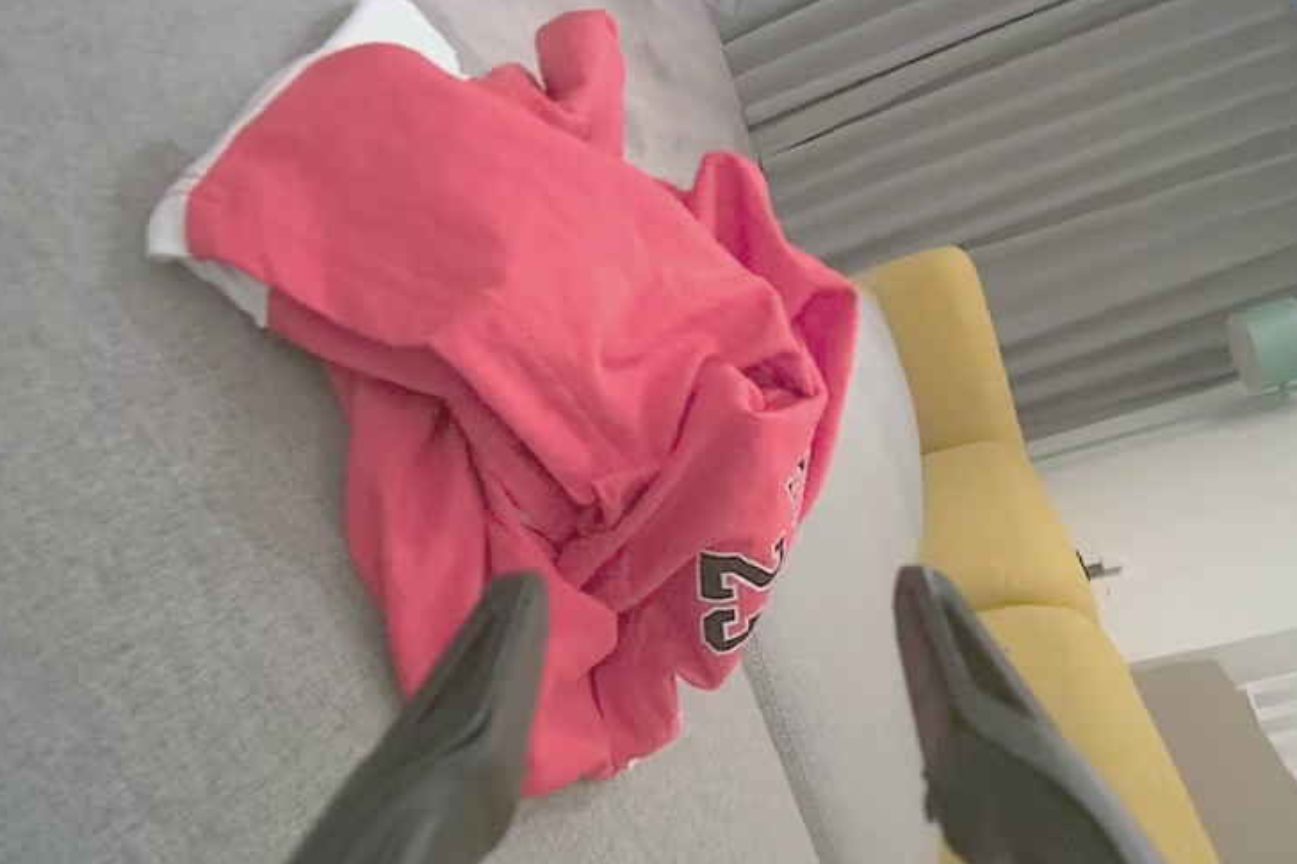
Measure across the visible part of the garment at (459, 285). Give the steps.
Real span ≈ 16.9 cm
Edges: (280, 76), (753, 628)
Apparent span = sqrt((753 - 280)^2 + (628 - 76)^2) = 727 px
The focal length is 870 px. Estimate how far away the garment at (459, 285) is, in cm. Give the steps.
Depth = focal length * real span / apparent span = 870 * 16.9 / 727 = 20.2 cm
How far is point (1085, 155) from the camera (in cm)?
329.1
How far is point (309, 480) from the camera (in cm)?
20.0
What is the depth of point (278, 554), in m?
0.187
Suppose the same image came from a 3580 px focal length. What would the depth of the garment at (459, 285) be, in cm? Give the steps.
Depth = focal length * real span / apparent span = 3580 * 16.9 / 727 = 83.2 cm
